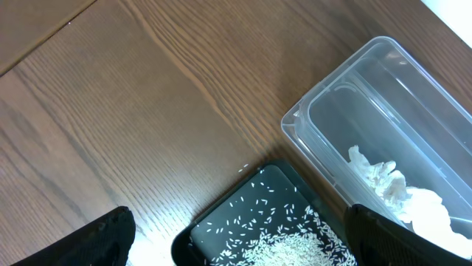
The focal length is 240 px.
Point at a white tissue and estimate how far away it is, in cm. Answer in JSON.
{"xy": [415, 205], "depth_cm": 29.8}
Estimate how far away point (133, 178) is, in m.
0.35
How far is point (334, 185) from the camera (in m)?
0.34
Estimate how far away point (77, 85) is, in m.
0.36
